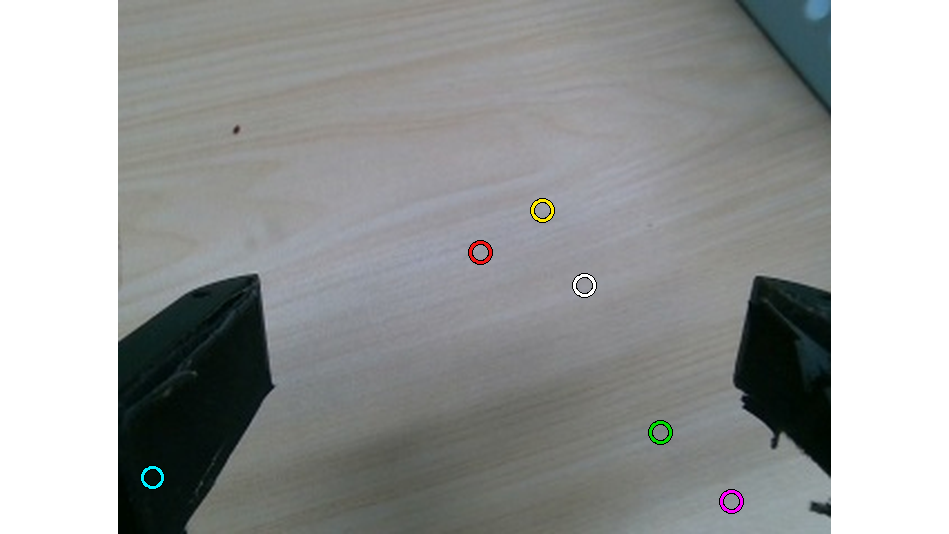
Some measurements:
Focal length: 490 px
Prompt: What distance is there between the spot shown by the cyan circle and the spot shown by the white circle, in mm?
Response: 118

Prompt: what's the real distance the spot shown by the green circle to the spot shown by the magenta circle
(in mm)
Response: 23

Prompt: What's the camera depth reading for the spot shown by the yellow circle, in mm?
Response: 158

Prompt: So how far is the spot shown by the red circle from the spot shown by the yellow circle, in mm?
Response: 26

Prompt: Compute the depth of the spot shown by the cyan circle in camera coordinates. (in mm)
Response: 59

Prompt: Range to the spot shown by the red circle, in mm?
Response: 151

